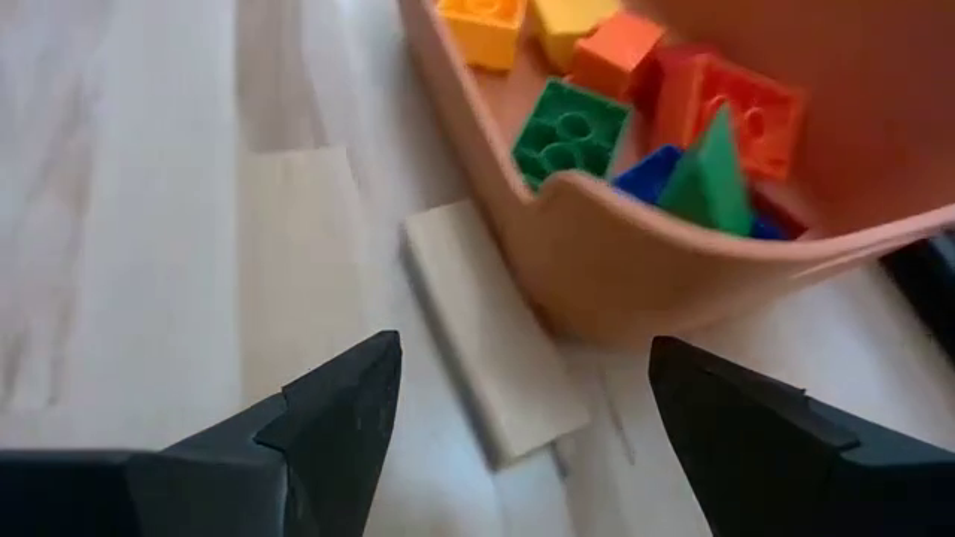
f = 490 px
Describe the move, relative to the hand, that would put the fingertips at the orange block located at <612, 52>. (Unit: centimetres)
right by 3.4, then up by 6.8, then forward by 8.8

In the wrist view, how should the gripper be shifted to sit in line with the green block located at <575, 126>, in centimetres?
right by 2.0, then up by 4.4

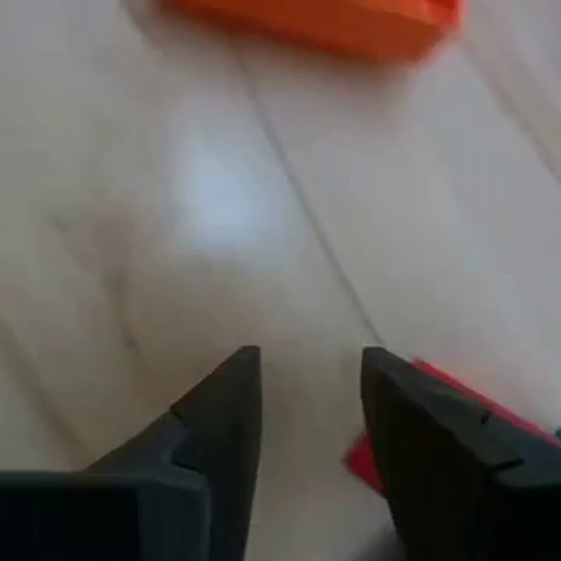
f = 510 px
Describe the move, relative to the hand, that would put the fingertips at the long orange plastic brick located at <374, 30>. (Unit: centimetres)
right by 1.2, then up by 6.8, then forward by 2.2

